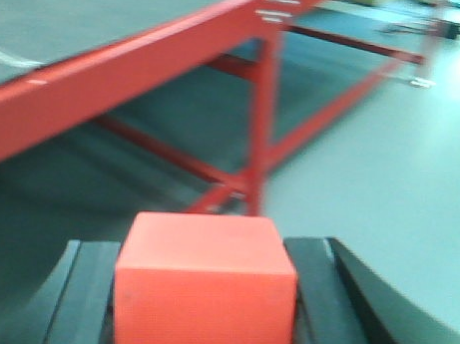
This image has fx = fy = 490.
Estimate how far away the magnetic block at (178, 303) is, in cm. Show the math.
Actual size ≈ 3.6 cm
Opposite edges: (113, 303), (295, 303)
Size in pixels = 295 - 113 = 182 px
Distance from the camera = focal length · actual size / size in pixels = 490 · 3.6 / 182 = 9.7 cm
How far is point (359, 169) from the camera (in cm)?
174.6
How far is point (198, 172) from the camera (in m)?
1.559
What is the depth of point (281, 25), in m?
1.076
